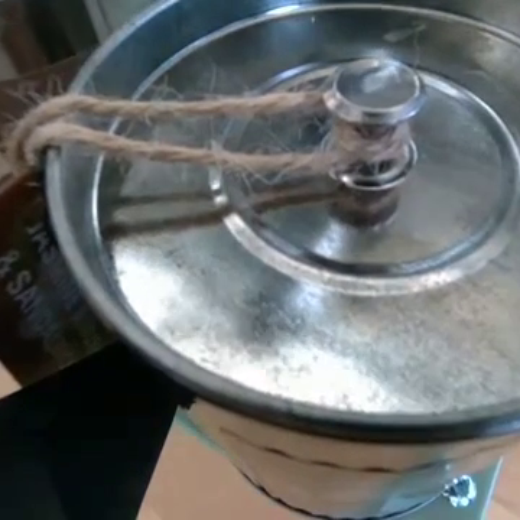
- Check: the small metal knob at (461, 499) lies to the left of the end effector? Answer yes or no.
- no
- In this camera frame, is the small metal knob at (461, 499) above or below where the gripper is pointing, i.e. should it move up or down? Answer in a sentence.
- For the fingers to point right at the small metal knob at (461, 499), the wrist-cam view says move down.
